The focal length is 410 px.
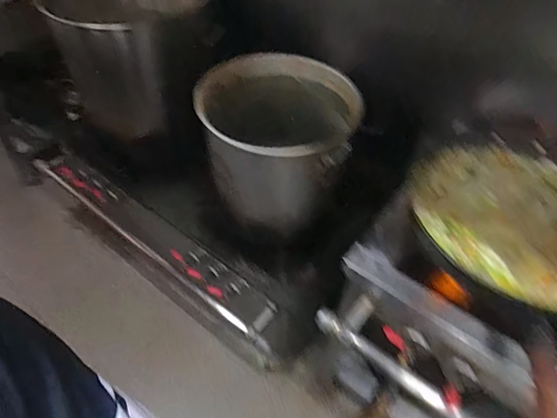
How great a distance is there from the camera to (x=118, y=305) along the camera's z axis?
164.9 cm

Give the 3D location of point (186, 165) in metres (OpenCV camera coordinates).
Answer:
(-0.278, -0.130, 1.220)

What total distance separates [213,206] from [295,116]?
38.3 centimetres

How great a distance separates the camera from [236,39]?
1.051 m

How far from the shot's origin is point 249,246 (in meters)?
1.291

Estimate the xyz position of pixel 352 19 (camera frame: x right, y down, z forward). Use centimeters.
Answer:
(20.6, -52.7, 112.6)

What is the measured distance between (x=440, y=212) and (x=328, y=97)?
23.70 inches

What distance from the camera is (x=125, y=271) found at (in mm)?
1654

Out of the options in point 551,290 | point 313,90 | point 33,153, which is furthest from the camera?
point 33,153

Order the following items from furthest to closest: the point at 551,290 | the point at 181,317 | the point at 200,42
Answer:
the point at 181,317 → the point at 200,42 → the point at 551,290

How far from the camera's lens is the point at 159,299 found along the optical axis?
1637mm

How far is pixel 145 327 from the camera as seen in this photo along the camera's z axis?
162.6 centimetres

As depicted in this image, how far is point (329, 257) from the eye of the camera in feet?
4.211

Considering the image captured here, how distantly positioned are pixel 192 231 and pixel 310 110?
538 mm

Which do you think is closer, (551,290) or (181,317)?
(551,290)

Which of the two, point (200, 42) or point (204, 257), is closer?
point (200, 42)

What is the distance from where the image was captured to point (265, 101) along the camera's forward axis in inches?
47.78

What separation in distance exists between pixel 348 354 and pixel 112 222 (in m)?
0.905

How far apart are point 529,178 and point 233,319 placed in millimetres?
821

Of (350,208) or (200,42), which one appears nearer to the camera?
(200,42)

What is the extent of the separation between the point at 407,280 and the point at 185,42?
0.815 metres

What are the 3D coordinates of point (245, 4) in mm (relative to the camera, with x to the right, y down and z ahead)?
(-79, -490, 969)

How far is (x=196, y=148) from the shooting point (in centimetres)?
116.4
